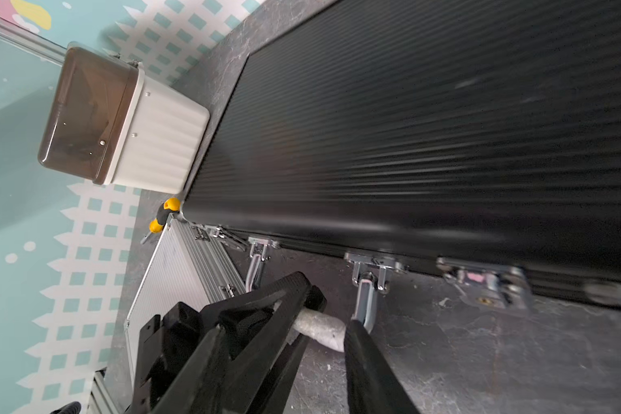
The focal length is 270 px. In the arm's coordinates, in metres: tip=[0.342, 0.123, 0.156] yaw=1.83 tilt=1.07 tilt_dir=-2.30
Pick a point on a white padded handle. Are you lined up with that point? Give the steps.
White padded handle: at (319, 330)
Where the gripper would land, going straight down: (428, 330)
Offset right in the picture ≈ -0.026 m
Offset up in the picture ≈ 0.002 m
Picture right, in the arm's axes = (cos(yaw), sin(yaw)) = (cos(1.83), sin(1.83)) = (-0.256, 0.967)
Picture up, in the arm's axes = (-sin(yaw), cos(yaw)) = (-0.967, -0.256)
Move = offset right × picture right + offset up × picture up = -0.026 × (-0.256, 0.967) + 0.002 × (-0.967, -0.256) = (0.005, -0.026) m
Goal = tip + move = (0.342, 0.123) + (0.005, -0.026) = (0.347, 0.097) m
Length of the move = √(0.005² + (-0.026)²) = 0.026 m
Lined up (within 0.02 m)? 0.026 ≥ 0.02, so no
